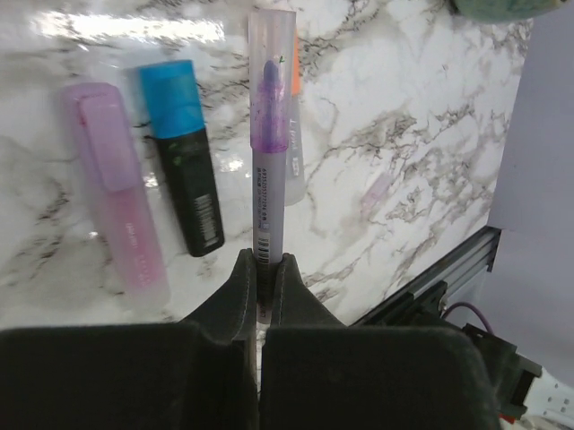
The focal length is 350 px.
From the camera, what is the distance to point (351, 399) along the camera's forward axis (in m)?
0.030

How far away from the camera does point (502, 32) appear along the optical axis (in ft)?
1.407

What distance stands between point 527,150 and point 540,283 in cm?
24.4

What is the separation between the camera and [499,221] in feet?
2.127

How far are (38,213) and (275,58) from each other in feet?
0.426

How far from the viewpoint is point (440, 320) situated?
1.541 feet

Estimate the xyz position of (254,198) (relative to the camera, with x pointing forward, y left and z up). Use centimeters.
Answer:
(11.7, 1.2, 0.7)

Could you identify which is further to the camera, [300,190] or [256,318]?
[300,190]

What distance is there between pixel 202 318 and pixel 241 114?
155mm

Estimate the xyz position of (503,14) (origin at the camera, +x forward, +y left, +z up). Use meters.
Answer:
(0.301, -0.185, 0.177)

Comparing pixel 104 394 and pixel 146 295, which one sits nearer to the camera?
pixel 104 394

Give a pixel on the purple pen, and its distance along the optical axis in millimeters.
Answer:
(269, 134), 103 millimeters

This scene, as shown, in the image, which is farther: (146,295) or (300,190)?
(300,190)

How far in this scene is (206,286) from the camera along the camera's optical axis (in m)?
0.230

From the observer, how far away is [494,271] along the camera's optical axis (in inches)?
26.89

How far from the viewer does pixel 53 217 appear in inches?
6.22

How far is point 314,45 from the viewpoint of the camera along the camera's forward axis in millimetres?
232

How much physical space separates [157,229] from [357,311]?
0.257 metres
